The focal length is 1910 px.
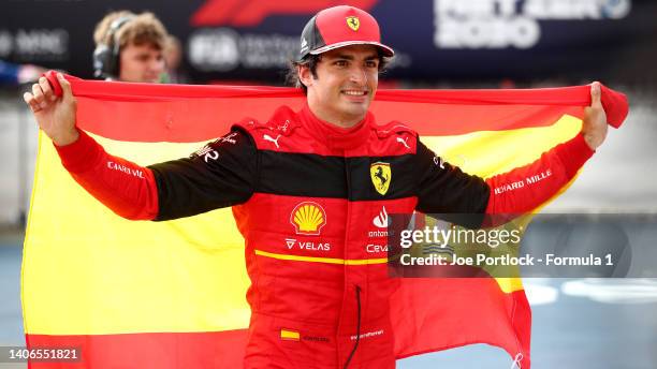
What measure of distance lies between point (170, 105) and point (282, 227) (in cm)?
149

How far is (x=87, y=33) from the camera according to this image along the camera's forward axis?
682 inches

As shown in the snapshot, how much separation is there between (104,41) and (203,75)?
815cm

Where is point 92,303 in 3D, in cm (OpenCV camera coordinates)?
(-85, 43, 691)

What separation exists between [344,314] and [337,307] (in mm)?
29

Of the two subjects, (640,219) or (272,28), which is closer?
(640,219)

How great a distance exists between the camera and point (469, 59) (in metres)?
17.7

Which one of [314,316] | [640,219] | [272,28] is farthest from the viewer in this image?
[272,28]

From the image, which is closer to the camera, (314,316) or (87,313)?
(314,316)

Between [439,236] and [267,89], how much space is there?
35.6 inches

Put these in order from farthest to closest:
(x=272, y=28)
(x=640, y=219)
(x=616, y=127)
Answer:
(x=272, y=28)
(x=640, y=219)
(x=616, y=127)

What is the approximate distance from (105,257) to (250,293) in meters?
1.42

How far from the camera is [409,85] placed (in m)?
18.0

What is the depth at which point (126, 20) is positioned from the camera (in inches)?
371

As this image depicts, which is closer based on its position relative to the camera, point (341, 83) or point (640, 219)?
point (341, 83)

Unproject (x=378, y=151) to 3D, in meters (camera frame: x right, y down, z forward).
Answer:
(0.15, -0.10, 5.71)

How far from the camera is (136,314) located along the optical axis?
22.9ft

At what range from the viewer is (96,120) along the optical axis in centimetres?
670

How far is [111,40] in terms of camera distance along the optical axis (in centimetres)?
930

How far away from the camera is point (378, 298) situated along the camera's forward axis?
18.5ft

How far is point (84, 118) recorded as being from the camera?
6.67 metres

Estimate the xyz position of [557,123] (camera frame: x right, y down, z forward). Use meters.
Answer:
(0.88, -0.23, 7.30)

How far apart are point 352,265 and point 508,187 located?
105cm
